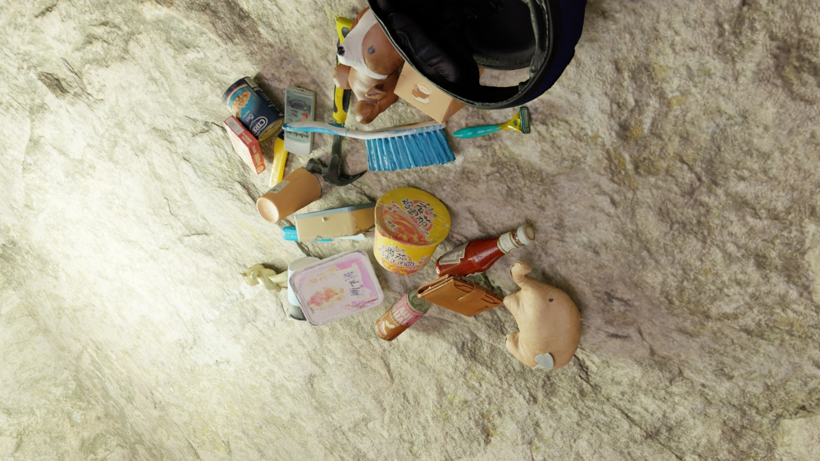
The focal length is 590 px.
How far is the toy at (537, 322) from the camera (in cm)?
103.7
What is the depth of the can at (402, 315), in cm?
123.9
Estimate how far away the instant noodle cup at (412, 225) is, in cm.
107.5
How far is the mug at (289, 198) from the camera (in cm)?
118.7
